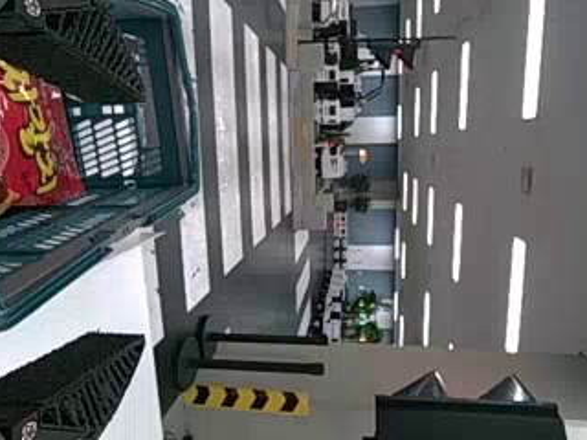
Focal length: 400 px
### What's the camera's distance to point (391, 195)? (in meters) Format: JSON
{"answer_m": 11.92}

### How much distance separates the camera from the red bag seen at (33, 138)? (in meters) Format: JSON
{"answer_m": 0.35}

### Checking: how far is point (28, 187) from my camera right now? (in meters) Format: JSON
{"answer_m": 0.34}

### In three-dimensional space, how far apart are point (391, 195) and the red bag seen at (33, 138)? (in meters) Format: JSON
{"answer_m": 12.02}

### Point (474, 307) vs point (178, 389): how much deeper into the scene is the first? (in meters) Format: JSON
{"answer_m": 2.98}

